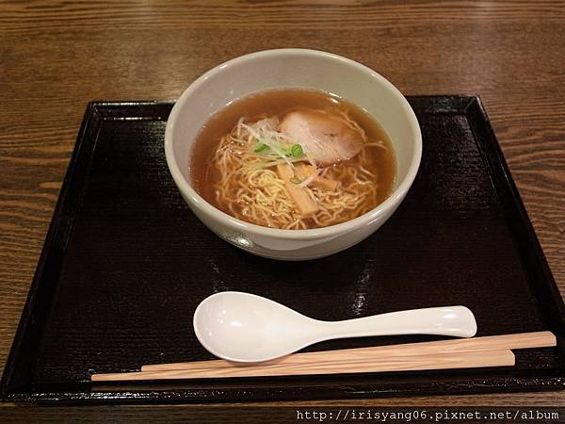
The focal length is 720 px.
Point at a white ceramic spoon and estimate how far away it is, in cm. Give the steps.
Location: (298, 331)
Edge pixels: (196, 328), (476, 322)
Span in pixels = sqrt((476 - 196)^2 + (328 - 322)^2) = 280 px
True span ≈ 16.0 cm
Distance = focal length * true span / span in pixels = 720 * 16.0 / 280 = 41.1 cm
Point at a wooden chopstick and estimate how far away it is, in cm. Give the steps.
Location: (331, 365)
Edge pixels: (94, 380), (512, 357)
Span in pixels = sqrt((512 - 94)^2 + (380 - 357)^2) = 419 px
True span ≈ 23.3 cm
Distance = focal length * true span / span in pixels = 720 * 23.3 / 419 = 40.0 cm
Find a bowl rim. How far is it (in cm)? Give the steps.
Location: (278, 231)
Edge pixels: (165, 146), (419, 161)
Span in pixels = sqrt((419 - 165)^2 + (161 - 146)^2) = 254 px
True span ≈ 14.2 cm
Distance = focal length * true span / span in pixels = 720 * 14.2 / 254 = 40.3 cm
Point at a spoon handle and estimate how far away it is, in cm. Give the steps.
Location: (405, 323)
Edge pixels: (320, 329), (475, 321)
Span in pixels = sqrt((475 - 320)^2 + (329 - 321)^2) = 155 px
True span ≈ 8.9 cm
Distance = focal length * true span / span in pixels = 720 * 8.9 / 155 = 41.3 cm
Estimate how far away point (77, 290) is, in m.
0.43
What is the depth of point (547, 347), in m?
0.41
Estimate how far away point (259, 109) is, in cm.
51.1
